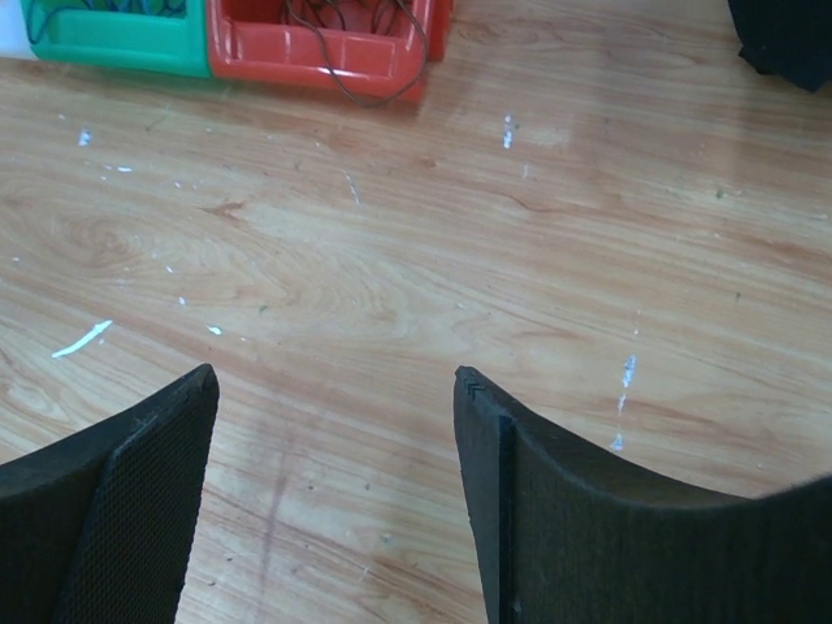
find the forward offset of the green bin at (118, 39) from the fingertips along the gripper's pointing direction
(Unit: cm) around 24.0 cm
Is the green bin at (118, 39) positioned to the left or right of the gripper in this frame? left
